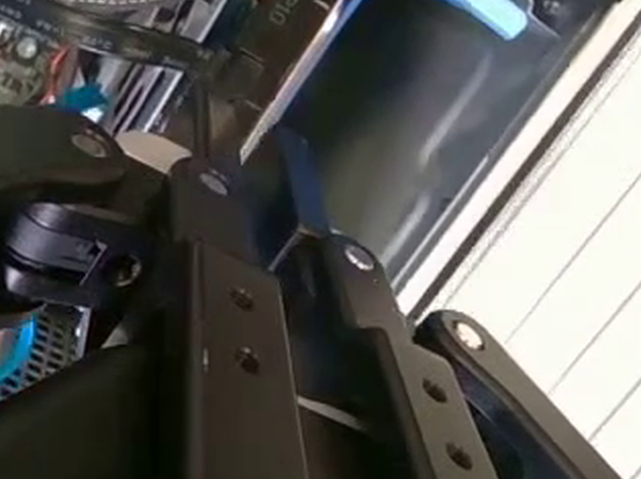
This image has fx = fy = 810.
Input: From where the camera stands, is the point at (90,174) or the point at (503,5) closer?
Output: the point at (90,174)
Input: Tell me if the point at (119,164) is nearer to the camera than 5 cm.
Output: no
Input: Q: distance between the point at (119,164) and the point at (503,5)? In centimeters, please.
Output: roughly 10.1 cm
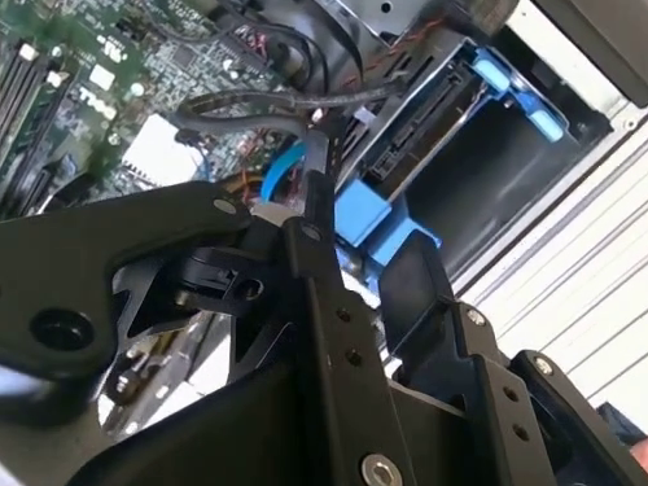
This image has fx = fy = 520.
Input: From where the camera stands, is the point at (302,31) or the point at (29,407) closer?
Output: the point at (29,407)
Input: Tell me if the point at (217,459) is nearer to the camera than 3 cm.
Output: no
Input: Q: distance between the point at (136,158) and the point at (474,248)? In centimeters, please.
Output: roughly 24.8 cm
